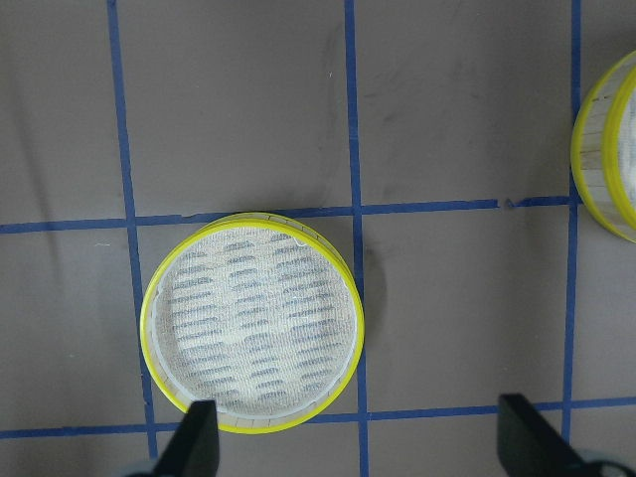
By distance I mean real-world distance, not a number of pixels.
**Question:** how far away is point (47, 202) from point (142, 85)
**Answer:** around 0.163 m

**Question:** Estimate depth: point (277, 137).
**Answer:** around 0.491 m

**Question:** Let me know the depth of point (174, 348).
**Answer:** around 0.486 m

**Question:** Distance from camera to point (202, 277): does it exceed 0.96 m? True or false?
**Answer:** false

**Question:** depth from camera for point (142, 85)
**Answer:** around 0.481 m

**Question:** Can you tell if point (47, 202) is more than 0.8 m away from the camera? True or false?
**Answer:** false

